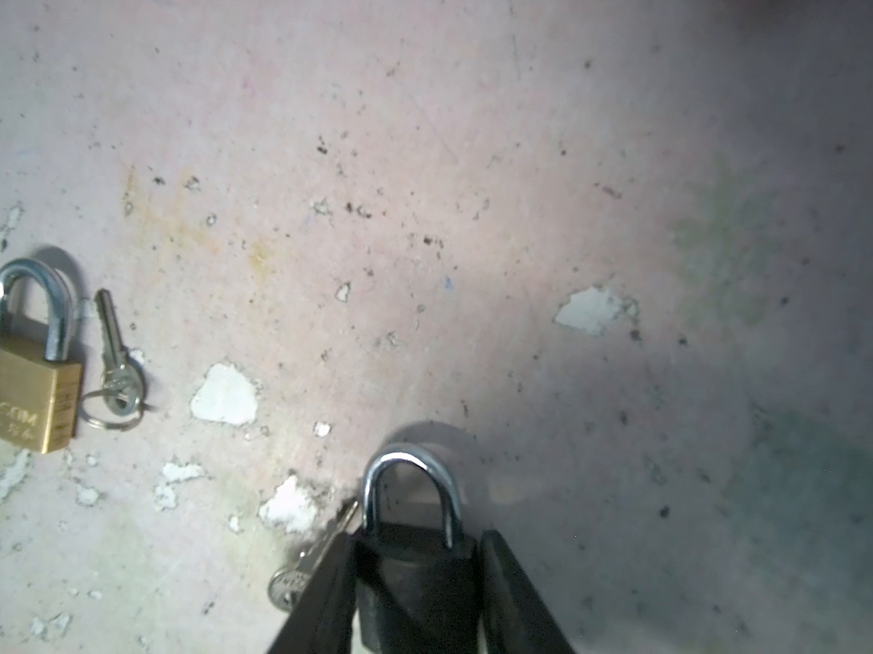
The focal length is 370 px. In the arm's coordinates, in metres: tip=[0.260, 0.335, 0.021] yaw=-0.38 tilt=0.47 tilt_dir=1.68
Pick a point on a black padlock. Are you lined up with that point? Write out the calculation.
Black padlock: at (416, 565)
Where the gripper would land: (408, 551)
Offset right in the image ≈ 0.004 m
Offset up in the image ≈ 0.003 m
Image right, in the arm's axes = (cos(yaw), sin(yaw)) = (cos(-0.38), sin(-0.38)) = (0.929, -0.371)
Image up, in the arm's axes = (-sin(yaw), cos(yaw)) = (0.371, 0.929)
Move = offset right × image right + offset up × image up = 0.004 × (0.929, -0.371) + 0.003 × (0.371, 0.929) = (0.005, 0.001) m
Goal = tip + move = (0.260, 0.335) + (0.005, 0.001) = (0.265, 0.336) m
Distance to move = √(0.005² + 0.001²) = 0.005 m
Lined up (within 0.02 m)? 0.005 < 0.02, so yes
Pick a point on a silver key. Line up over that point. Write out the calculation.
Silver key: at (123, 380)
Where the gripper would land: (408, 551)
Offset right in the image ≈ -0.089 m
Offset up in the image ≈ 0.037 m
Image right, in the arm's axes = (cos(yaw), sin(yaw)) = (cos(-0.38), sin(-0.38)) = (0.929, -0.371)
Image up, in the arm's axes = (-sin(yaw), cos(yaw)) = (0.371, 0.929)
Move = offset right × image right + offset up × image up = -0.089 × (0.929, -0.371) + 0.037 × (0.371, 0.929) = (-0.069, 0.067) m
Goal = tip + move = (0.260, 0.335) + (-0.069, 0.067) = (0.191, 0.402) m
Distance to move = √((-0.069)² + 0.067²) = 0.096 m
Already lined up (within 0.02 m)? 0.096 ≥ 0.02, so no
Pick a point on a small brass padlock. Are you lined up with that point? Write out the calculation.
Small brass padlock: at (24, 382)
Where the gripper would land: (408, 551)
Offset right in the image ≈ -0.116 m
Offset up in the image ≈ 0.037 m
Image right, in the arm's axes = (cos(yaw), sin(yaw)) = (cos(-0.38), sin(-0.38)) = (0.929, -0.371)
Image up, in the arm's axes = (-sin(yaw), cos(yaw)) = (0.371, 0.929)
Move = offset right × image right + offset up × image up = -0.116 × (0.929, -0.371) + 0.037 × (0.371, 0.929) = (-0.094, 0.077) m
Goal = tip + move = (0.260, 0.335) + (-0.094, 0.077) = (0.166, 0.412) m
Distance to move = √((-0.094)² + 0.077²) = 0.122 m
Lined up (within 0.02 m)? 0.122 ≥ 0.02, so no
